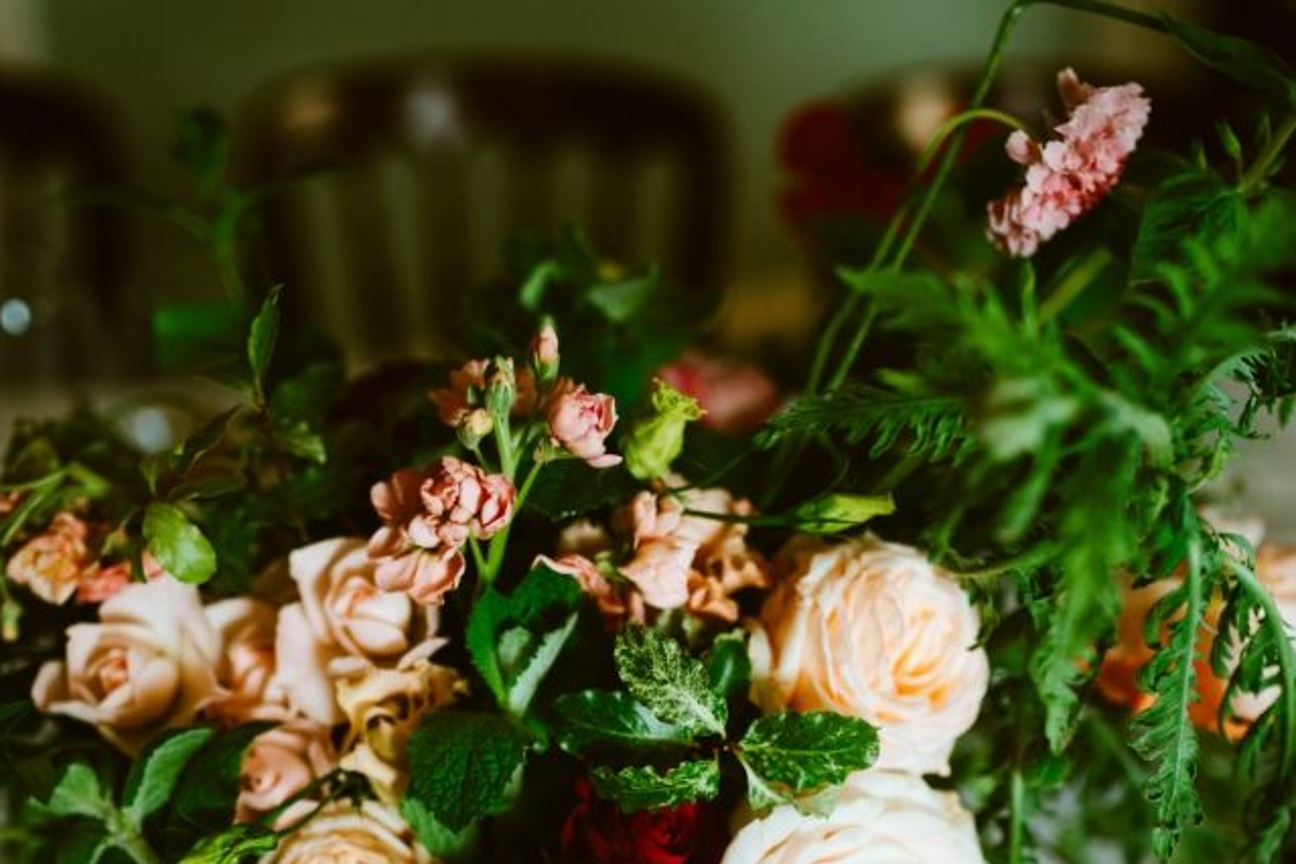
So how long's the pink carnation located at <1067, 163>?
Probably 55 mm.

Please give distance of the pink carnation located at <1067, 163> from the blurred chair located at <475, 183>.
Straight line: 1404 mm.

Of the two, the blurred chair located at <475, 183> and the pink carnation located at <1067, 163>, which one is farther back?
The blurred chair, it's more distant.

